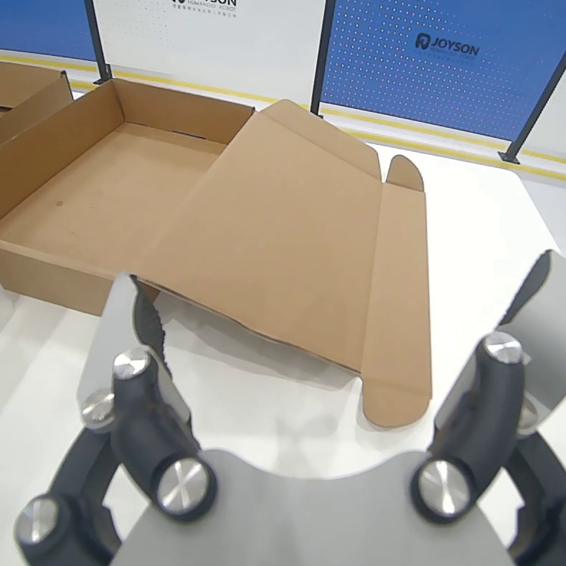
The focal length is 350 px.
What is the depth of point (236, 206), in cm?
34.0
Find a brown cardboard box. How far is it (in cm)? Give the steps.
Position in the image: (268, 216)
Endpoints: (7, 142), (427, 297)
Span in pixels = √((427 − 7)² + (297 − 142)²) = 448 px
Actual span ≈ 48.3 cm
Distance = focal length × actual span / span in pixels = 350 × 48.3 / 448 = 37.7 cm
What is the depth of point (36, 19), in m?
2.094
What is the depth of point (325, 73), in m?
2.243
